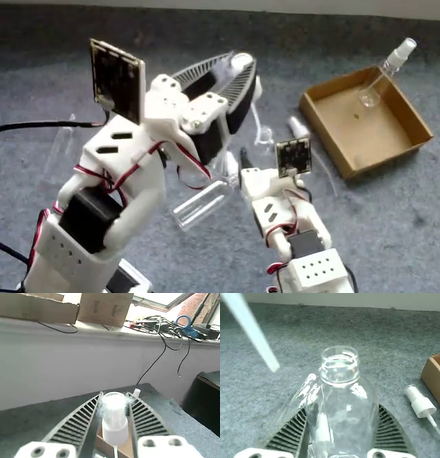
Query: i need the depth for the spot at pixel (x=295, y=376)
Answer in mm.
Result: It's about 262 millimeters away.
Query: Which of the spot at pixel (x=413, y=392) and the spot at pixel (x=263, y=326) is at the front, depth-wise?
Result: The nearer one is the spot at pixel (x=413, y=392).
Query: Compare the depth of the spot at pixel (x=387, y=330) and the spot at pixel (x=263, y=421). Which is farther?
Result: The more distant is the spot at pixel (x=387, y=330).
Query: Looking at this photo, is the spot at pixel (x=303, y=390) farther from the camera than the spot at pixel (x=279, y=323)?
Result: No.
